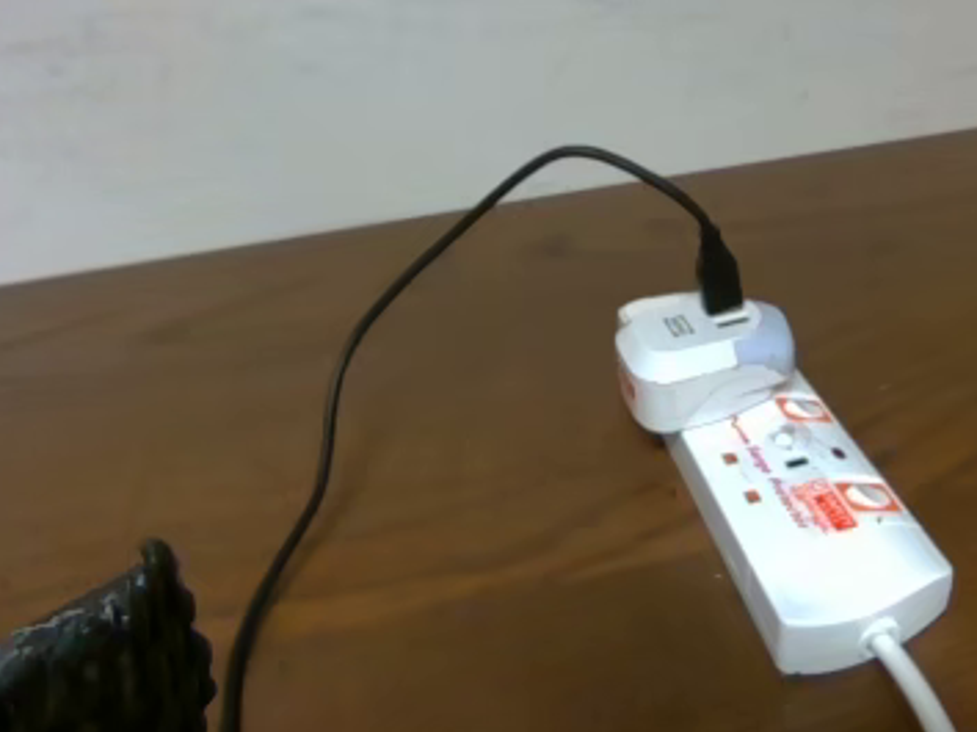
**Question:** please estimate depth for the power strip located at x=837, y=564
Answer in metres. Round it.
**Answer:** About 0.29 metres

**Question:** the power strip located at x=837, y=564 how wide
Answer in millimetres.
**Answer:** About 63 millimetres

